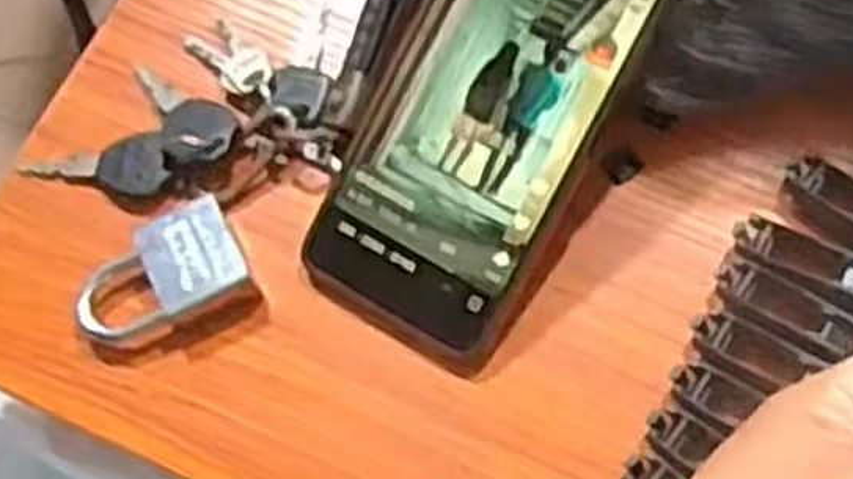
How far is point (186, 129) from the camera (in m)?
0.458
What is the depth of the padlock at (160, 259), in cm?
44.3
